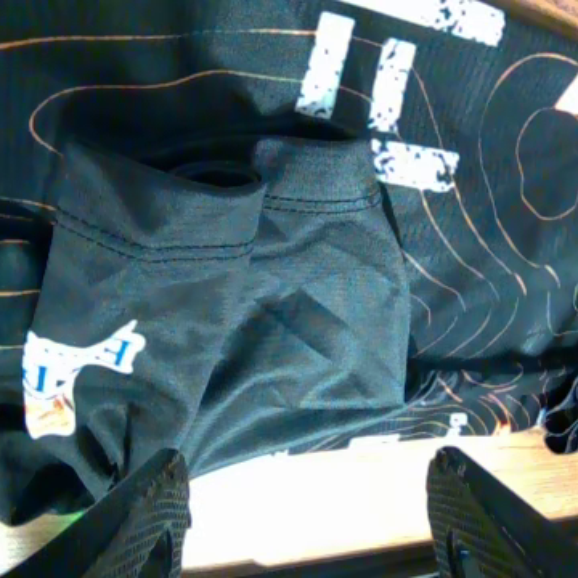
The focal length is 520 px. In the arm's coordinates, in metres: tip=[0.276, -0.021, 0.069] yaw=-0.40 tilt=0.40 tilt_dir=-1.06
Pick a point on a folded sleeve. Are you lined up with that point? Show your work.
Folded sleeve: at (227, 273)
Where the gripper would land: (236, 282)
Gap right in the image ≈ -0.002 m
Gap up in the image ≈ 0.005 m
Image right, in the arm's axes = (cos(yaw), sin(yaw)) = (cos(-0.40), sin(-0.40)) = (0.921, -0.389)
Image up, in the arm's axes = (-sin(yaw), cos(yaw)) = (0.389, 0.921)
Move = gap right × image right + gap up × image up = -0.002 × (0.921, -0.389) + 0.005 × (0.389, 0.921) = (0.000, 0.005) m
Goal = tip + move = (0.276, -0.021) + (0.000, 0.005) = (0.276, -0.016) m
Length of the move = √(0.000² + 0.005²) = 0.005 m
Lined up (within 0.02 m)? 0.005 < 0.02, so yes
